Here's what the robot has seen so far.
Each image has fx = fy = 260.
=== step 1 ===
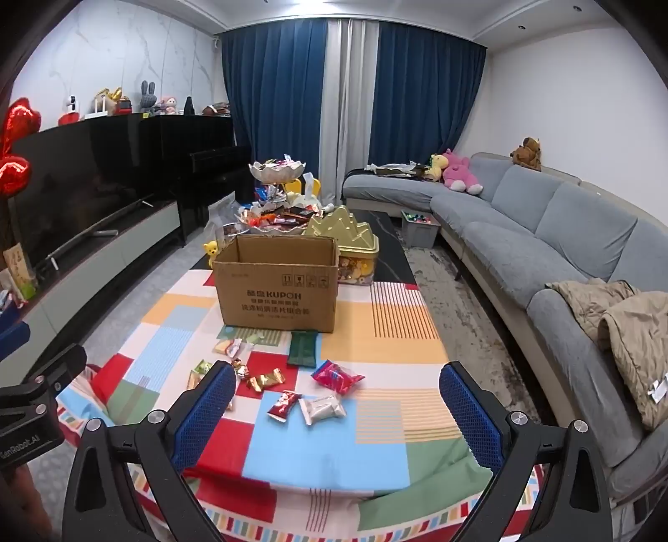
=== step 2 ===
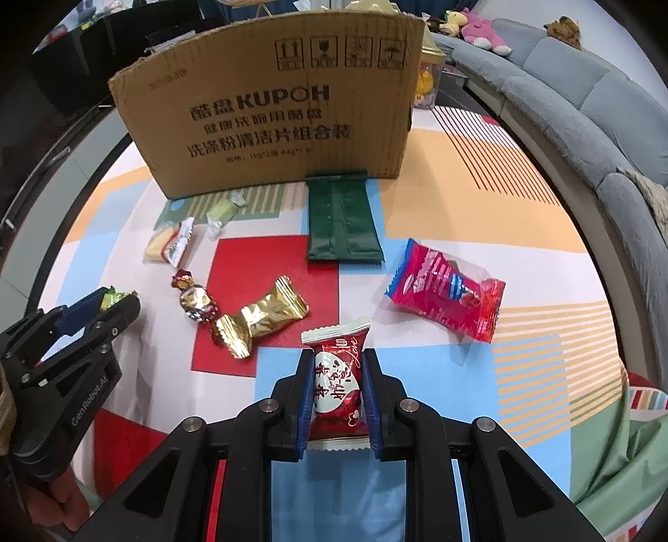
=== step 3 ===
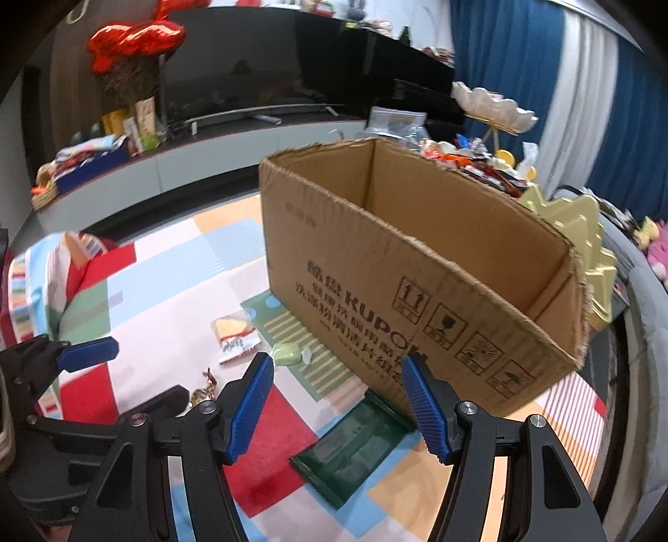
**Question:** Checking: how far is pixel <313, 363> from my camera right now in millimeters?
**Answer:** Estimated at 224 mm.

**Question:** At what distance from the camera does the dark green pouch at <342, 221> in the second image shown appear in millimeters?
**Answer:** The depth is 184 mm.

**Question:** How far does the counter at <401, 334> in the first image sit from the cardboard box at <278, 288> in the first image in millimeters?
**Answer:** Best guess: 271 mm.

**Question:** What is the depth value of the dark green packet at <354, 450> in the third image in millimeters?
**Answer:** I'd say 164 mm.

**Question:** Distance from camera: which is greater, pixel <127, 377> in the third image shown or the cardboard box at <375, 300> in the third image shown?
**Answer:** That would be pixel <127, 377> in the third image shown.

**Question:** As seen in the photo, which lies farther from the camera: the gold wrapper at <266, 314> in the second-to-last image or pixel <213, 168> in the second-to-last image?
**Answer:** Pixel <213, 168> in the second-to-last image is farther.

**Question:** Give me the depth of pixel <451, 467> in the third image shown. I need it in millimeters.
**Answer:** Roughly 160 mm.

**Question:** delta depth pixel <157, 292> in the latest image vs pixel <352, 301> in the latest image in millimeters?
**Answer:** 96 mm.

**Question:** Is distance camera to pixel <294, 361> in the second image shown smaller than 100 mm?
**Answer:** No

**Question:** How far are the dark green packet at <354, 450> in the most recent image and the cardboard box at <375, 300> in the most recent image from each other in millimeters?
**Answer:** 117 mm or so.

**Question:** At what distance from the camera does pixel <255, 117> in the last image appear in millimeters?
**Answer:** I'd say 1207 mm.

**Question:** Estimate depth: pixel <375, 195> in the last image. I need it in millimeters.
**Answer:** It's roughly 283 mm from the lens.

